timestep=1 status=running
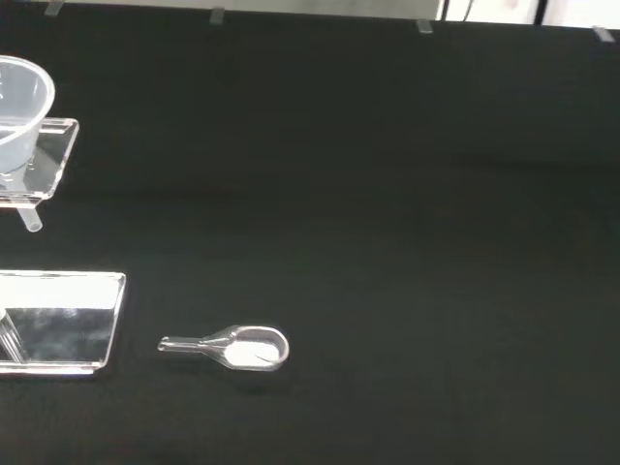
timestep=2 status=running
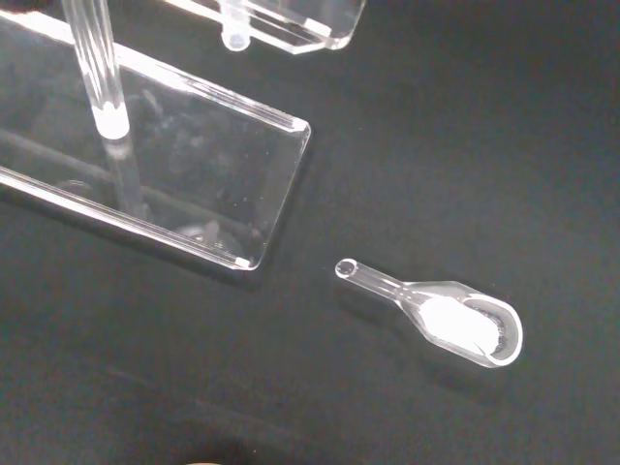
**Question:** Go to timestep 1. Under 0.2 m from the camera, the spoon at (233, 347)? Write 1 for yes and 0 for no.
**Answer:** 0

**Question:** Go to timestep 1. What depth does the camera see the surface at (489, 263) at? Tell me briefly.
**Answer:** It's roughly 0.589 m from the lens.

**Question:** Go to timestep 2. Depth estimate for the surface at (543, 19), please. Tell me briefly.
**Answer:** About 0.411 m.

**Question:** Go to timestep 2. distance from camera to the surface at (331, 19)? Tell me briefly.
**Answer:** I'd estimate 0.150 m.

